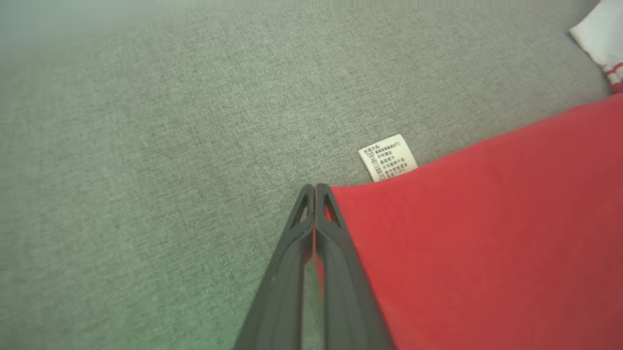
the point at x=312, y=140 further from lens than the point at x=202, y=306
Return a boolean.
Answer: True
Depth to the white care label seen at x=388, y=156, please.
Answer: ~0.126 meters
Tell me which of the point at x=186, y=132 and the point at x=386, y=85 sits nearer to the lens.
Answer: The point at x=186, y=132
The point at x=523, y=185 from the white care label seen at x=388, y=156, distance?
Answer: ~0.081 meters
Tell me the distance between the camera and the point at x=523, y=185.
Answer: ~0.130 meters
Let me check the distance from the point at x=202, y=306 to the point at x=186, y=132.
Answer: ~0.079 meters
Measure the point at x=419, y=185 to the point at x=403, y=140, straight line.
Answer: ~0.027 meters
How far is the point at x=386, y=85 from the point at x=312, y=140?
Answer: ~0.060 meters
